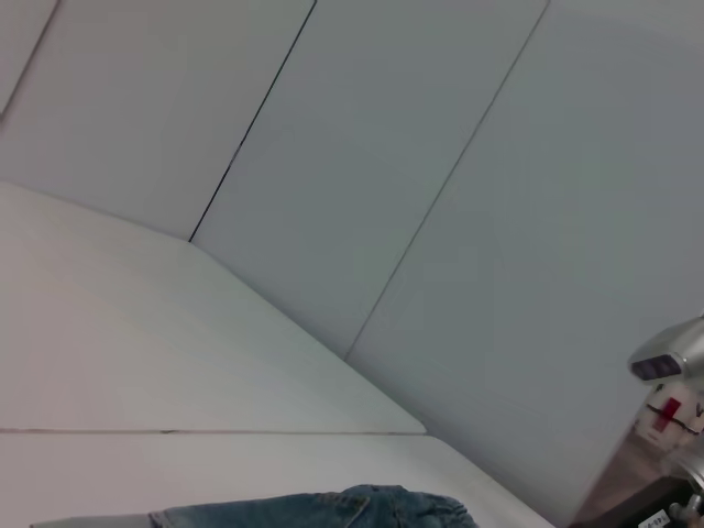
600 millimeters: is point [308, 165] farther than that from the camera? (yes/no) yes
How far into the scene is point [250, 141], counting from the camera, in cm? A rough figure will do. 122
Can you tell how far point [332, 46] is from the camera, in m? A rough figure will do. 1.16
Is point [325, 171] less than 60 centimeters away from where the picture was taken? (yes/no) no
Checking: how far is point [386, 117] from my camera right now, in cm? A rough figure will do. 109
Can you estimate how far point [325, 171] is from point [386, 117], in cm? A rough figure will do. 14
